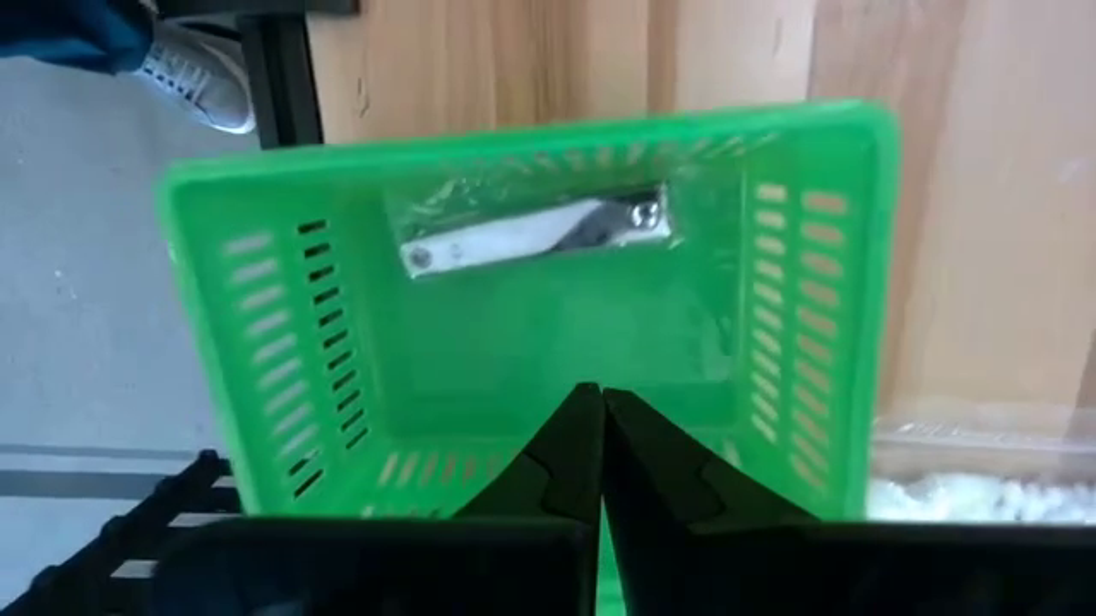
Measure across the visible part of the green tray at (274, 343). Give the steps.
Real size: about 15.2 cm
Opposite edges: (187, 310), (884, 310)
Size in the image = 884 - 187 = 697 px
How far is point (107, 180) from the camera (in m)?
0.675
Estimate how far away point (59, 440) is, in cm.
80.1
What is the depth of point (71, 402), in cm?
78.1
